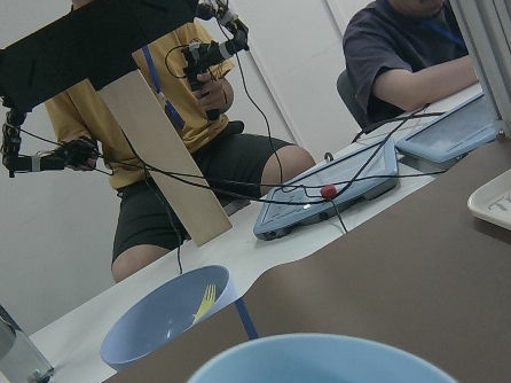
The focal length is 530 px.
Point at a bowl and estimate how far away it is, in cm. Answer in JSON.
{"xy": [162, 314], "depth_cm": 77.2}
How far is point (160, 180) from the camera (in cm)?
114.0
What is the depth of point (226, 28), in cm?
117.8
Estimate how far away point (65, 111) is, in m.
1.617
